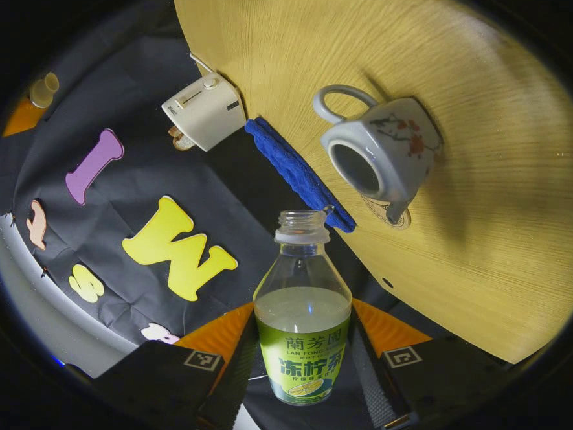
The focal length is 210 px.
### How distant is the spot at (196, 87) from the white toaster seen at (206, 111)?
approx. 80 mm

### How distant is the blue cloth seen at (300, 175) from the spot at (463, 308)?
approx. 426 mm

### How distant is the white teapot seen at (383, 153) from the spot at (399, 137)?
approx. 15 mm

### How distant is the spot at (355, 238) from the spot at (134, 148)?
approx. 758 mm

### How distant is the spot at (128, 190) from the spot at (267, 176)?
approx. 489 mm

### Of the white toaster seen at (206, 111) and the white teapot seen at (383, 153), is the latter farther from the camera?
no

